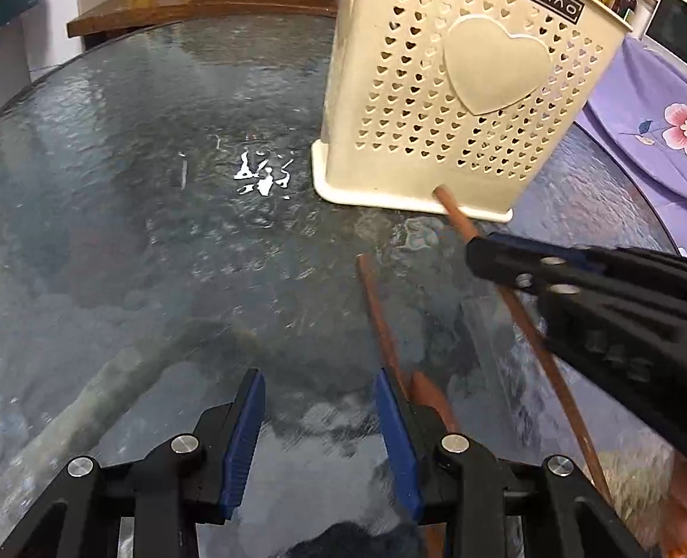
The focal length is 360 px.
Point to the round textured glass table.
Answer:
[116,211]

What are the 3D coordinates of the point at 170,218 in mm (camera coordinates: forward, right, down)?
(172, -90, -32)

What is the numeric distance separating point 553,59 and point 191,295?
202mm

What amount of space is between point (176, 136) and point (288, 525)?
23.6 cm

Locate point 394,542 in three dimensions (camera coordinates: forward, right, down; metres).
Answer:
(0.106, 0.020, 0.097)

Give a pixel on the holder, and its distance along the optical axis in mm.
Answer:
(470, 93), 146 mm

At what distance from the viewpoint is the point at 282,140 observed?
0.231 meters

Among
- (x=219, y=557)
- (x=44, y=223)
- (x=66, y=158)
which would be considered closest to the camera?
(x=219, y=557)

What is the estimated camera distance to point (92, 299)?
13.5 centimetres

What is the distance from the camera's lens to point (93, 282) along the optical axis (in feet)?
0.460

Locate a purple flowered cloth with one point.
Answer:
[676, 140]

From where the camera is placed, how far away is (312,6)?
0.528 metres

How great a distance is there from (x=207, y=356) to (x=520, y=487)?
0.119 metres

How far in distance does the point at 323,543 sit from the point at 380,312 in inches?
4.02

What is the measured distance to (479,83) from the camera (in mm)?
141

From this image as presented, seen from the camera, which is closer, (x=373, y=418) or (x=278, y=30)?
(x=373, y=418)

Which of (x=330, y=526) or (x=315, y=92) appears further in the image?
(x=315, y=92)

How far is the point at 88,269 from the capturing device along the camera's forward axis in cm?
14.4

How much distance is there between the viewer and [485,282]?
191mm

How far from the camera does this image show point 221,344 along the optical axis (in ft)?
0.456
